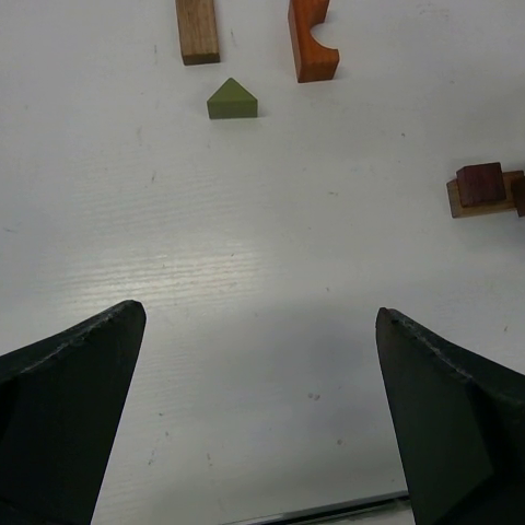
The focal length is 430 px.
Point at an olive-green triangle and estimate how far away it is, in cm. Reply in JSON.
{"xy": [233, 101], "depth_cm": 31.8}
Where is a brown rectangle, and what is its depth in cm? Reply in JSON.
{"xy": [198, 32], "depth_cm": 33.5}
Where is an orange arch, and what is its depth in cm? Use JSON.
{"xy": [312, 41], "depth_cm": 32.6}
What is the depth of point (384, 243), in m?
0.345
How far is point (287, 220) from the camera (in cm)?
34.2
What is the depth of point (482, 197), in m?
0.322
